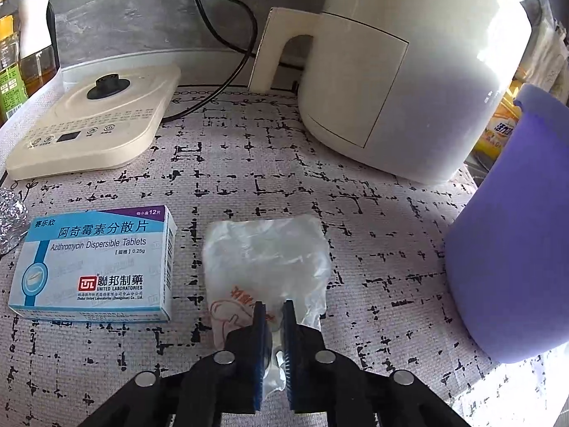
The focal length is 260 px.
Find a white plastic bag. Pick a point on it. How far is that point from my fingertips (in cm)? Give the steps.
Where the fingertips would meet: pixel (270, 311), depth ≈ 13.1 cm
White plastic bag: pixel (270, 262), depth ≈ 13.9 cm
Ahead = object depth − fingertip depth = 13.9 − 13.1 = 0.8 cm
Right of the fingertips ≈ 0.0 cm
Down from the fingertips ≈ -2.5 cm
Total distance = √(ahead² + right² + down²) = √(0.8² + 0.0² + (-2.5)²) = 2.6 cm
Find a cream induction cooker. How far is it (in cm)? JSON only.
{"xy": [107, 120], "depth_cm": 17.6}
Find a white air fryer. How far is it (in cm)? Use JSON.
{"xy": [412, 64], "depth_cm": 13.7}
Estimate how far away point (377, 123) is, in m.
0.188
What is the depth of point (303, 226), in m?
0.152
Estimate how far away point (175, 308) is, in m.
0.129
